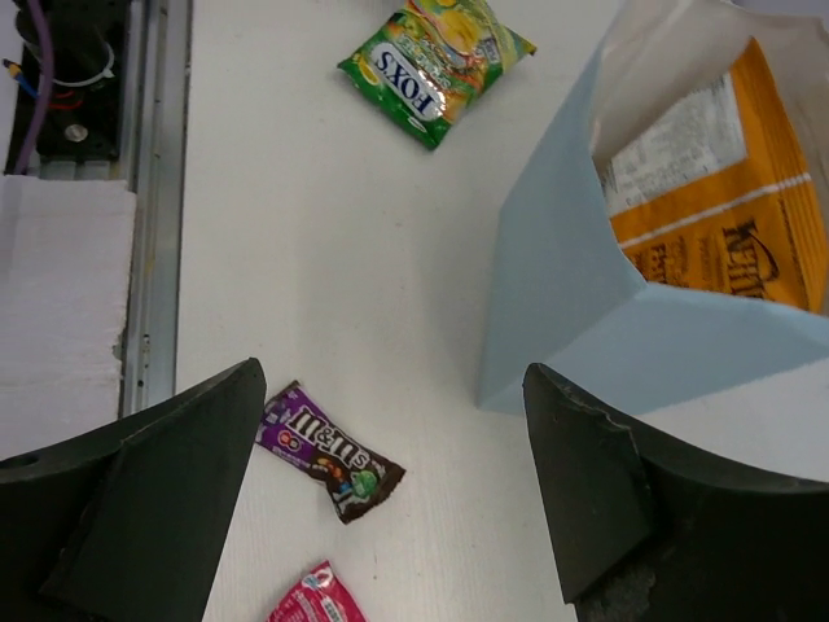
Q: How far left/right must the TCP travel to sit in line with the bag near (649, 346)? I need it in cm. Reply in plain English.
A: The lateral offset of the bag near (649, 346) from the gripper fingertips is 12.8 cm to the right.
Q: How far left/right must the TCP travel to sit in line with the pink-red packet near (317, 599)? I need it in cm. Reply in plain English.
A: The lateral offset of the pink-red packet near (317, 599) from the gripper fingertips is 6.7 cm to the left.
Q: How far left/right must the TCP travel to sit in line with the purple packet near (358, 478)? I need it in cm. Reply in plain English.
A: The lateral offset of the purple packet near (358, 478) from the gripper fingertips is 3.8 cm to the left.
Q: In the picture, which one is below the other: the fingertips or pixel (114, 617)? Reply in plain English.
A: In the picture, pixel (114, 617) is below the fingertips.
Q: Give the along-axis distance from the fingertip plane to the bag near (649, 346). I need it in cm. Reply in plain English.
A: Depth-wise, along the approach, the bag near (649, 346) lies in front of the fingers by 7.4 cm.
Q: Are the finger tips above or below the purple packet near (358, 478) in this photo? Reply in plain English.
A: The finger tips appear above the purple packet near (358, 478) in the photo.
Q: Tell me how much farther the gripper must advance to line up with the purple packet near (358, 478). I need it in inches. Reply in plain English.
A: Along the gripper's pointing direction, the purple packet near (358, 478) lies ahead of the fingertips by 2.7 in.
